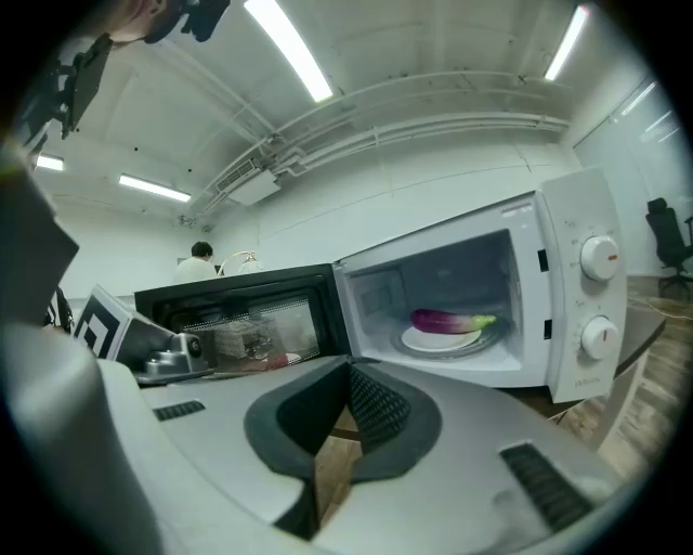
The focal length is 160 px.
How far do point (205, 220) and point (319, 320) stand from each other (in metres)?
4.67

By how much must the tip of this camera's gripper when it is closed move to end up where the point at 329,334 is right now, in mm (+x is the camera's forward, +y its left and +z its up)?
(198, 28, -64)

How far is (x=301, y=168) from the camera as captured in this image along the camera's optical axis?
88.15 inches

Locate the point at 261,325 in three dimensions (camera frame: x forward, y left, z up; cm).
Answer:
(24.5, 14.2, -8.5)

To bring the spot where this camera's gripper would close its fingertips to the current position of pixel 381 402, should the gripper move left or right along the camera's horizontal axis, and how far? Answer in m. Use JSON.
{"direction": "right", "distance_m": 0.023}

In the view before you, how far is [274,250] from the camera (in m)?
2.85

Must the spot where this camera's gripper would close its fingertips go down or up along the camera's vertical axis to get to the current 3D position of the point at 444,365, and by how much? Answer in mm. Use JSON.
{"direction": "down", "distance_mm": 85}

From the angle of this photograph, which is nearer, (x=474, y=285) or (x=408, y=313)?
(x=474, y=285)

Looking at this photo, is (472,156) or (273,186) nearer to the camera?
(472,156)

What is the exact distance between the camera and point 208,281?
0.643 ft

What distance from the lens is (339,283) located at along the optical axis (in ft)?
1.06

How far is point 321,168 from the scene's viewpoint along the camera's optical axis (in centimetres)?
249.1

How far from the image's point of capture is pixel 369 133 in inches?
67.84

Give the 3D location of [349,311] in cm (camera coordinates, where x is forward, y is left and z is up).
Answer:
(32.3, -0.3, -7.6)

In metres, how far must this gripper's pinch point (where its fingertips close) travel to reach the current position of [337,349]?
0.22

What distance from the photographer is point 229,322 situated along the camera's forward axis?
214 mm

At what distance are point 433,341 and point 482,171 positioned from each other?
2.80 m

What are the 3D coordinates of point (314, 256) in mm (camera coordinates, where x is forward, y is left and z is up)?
(2585, 531, 281)

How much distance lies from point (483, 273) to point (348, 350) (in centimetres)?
37.6

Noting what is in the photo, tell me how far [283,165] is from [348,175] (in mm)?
1021

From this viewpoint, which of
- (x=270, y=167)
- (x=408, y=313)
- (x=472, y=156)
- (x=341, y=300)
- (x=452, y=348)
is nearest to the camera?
(x=452, y=348)

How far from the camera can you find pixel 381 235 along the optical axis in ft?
7.36

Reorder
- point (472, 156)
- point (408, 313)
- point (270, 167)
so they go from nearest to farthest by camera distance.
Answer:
point (408, 313), point (472, 156), point (270, 167)

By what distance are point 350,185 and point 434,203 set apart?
1275mm

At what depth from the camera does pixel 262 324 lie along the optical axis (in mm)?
246

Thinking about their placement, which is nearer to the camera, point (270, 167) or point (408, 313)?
point (408, 313)

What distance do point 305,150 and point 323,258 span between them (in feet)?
5.80
